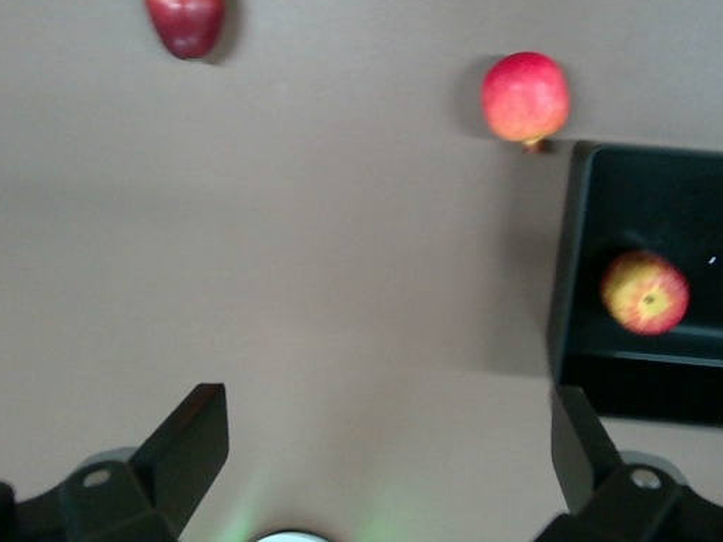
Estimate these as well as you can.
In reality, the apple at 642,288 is 3.1 in wide.
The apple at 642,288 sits 19.3 in from the camera.
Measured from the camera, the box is 21.2 in away.
